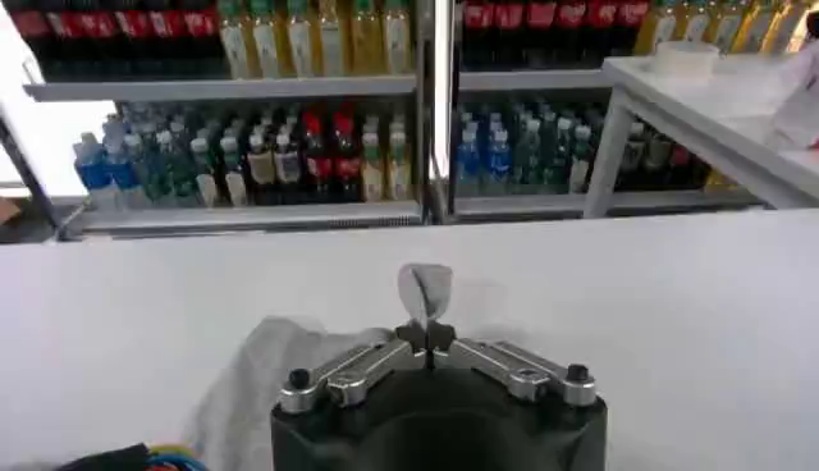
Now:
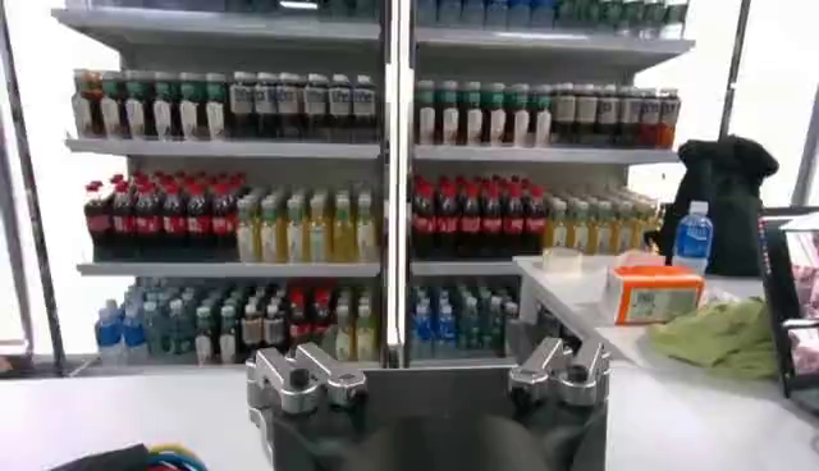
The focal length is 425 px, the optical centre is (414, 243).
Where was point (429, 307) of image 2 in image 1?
[478, 134]
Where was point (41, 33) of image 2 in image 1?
out of view
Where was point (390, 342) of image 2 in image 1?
[431, 175]
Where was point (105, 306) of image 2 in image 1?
[81, 141]
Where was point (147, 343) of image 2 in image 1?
[142, 185]
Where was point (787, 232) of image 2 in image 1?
out of view
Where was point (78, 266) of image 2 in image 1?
[26, 89]
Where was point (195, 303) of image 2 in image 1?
[188, 135]
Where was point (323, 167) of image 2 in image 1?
out of view
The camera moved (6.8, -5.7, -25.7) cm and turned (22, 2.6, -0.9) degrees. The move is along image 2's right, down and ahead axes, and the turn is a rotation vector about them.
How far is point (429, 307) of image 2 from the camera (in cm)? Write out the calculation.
In image 1: (478, 134)
Lens distortion: small
Without the rotation = (478, 134) rotated by (-22, -2.6, 0.9) degrees = (457, 301)
Shift in x = 457 - 429 = 28 px
Pixels from centre = 457 - 414 = 43 px
Depth = (focal length · move right - pixels from centre · move ahead) / shift = (425 · 6.8 - 43 · (-25.7)) / 28 = (2890 - (-1105.1)) / 28 = 3995.1 / 28 = 142.7 cm
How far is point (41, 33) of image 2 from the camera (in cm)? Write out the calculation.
In image 1: out of view, so can't triangulate
Depth ≈ 163.4 cm
